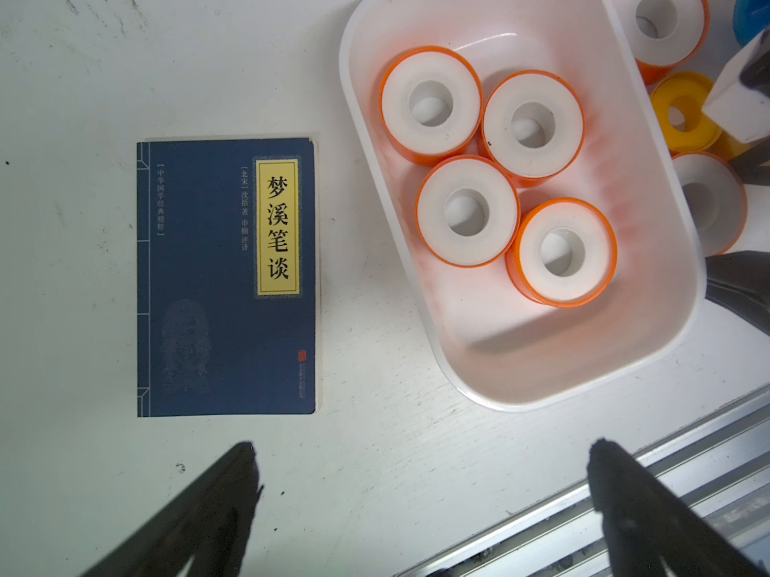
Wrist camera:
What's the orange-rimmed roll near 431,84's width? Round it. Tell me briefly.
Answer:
The physical width of the orange-rimmed roll near 431,84 comes out to 7 centimetres.
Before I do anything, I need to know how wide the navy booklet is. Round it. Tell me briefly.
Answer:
The physical width of the navy booklet comes out to 13 centimetres.
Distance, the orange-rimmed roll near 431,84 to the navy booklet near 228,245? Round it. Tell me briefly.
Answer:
The distance from the orange-rimmed roll near 431,84 to the navy booklet near 228,245 is 18 centimetres.
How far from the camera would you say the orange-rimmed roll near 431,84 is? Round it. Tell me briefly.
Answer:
The orange-rimmed roll near 431,84 appears at a camera distance of 24 centimetres.
